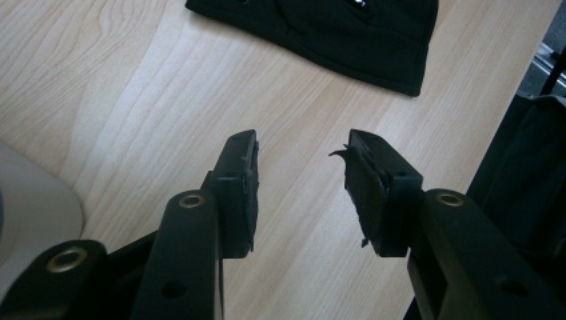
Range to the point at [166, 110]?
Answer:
7.6 in.
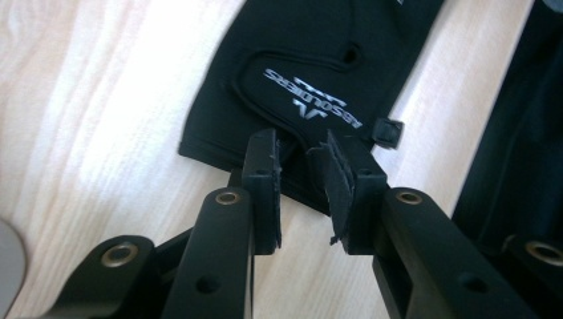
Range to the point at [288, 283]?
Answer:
6.2 in.
